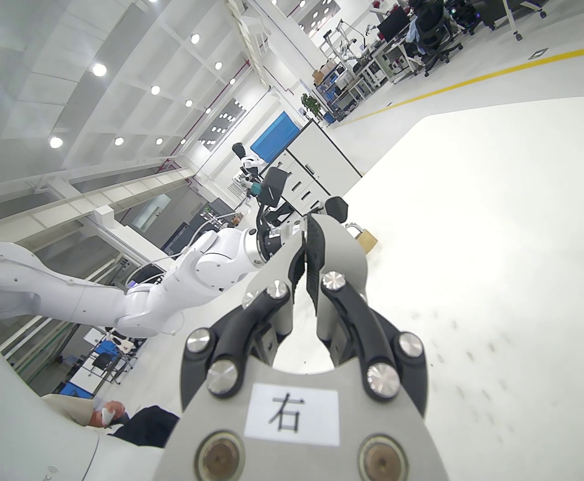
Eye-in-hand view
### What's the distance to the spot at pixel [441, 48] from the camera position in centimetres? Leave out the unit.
341.1

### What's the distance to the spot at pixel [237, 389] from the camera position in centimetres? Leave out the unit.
6.4

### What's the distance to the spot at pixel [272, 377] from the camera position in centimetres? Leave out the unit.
6.8

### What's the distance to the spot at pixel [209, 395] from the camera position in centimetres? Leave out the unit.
6.2

